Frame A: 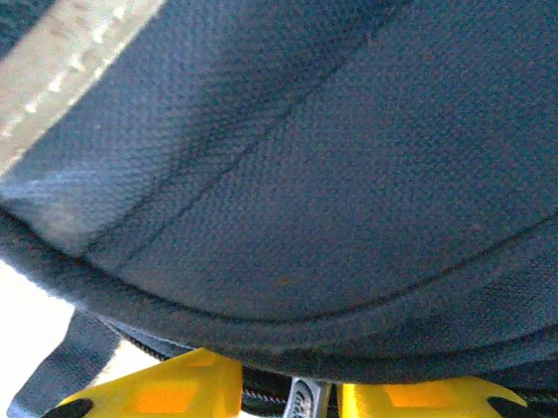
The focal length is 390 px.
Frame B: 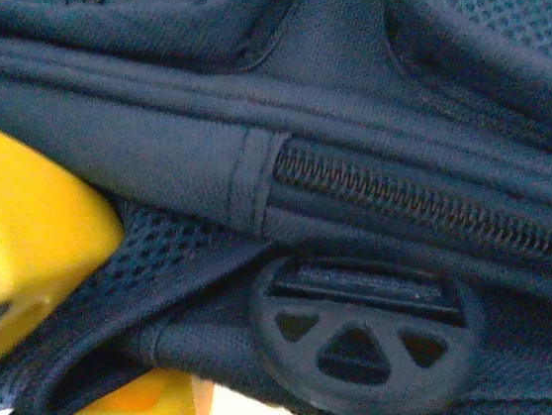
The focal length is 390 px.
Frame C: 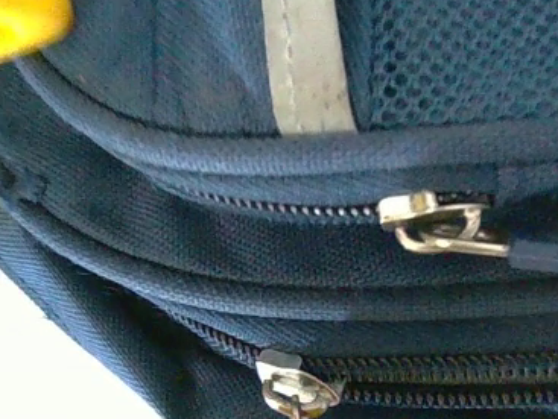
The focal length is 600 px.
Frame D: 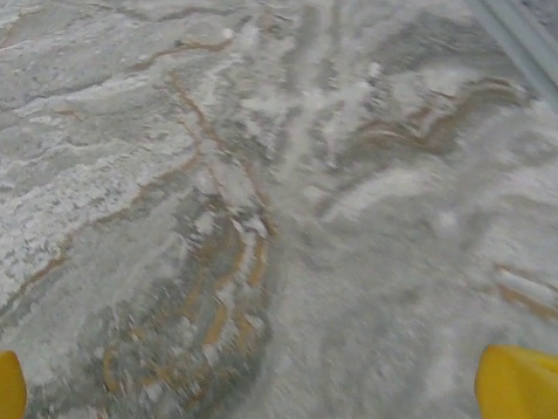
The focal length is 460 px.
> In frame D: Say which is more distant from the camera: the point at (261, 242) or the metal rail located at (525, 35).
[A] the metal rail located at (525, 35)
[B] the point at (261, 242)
[A] the metal rail located at (525, 35)
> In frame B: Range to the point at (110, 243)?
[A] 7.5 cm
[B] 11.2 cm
[A] 7.5 cm
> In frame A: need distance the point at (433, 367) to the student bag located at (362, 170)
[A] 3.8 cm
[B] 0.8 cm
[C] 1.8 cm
[A] 3.8 cm
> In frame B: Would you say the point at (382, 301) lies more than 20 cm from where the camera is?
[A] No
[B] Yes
[A] No
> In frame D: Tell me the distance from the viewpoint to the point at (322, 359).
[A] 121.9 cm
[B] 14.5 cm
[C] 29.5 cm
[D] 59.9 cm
[B] 14.5 cm
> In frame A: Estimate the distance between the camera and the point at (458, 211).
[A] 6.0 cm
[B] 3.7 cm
[A] 6.0 cm
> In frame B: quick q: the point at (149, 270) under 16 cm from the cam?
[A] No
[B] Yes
[B] Yes
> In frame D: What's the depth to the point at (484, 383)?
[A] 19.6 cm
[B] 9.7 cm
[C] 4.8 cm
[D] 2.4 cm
[B] 9.7 cm
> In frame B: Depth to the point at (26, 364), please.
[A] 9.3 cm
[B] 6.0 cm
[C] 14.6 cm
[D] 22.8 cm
[B] 6.0 cm
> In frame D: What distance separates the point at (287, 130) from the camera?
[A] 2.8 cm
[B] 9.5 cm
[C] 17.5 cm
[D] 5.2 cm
[C] 17.5 cm
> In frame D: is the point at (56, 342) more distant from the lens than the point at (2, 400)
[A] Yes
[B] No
[A] Yes
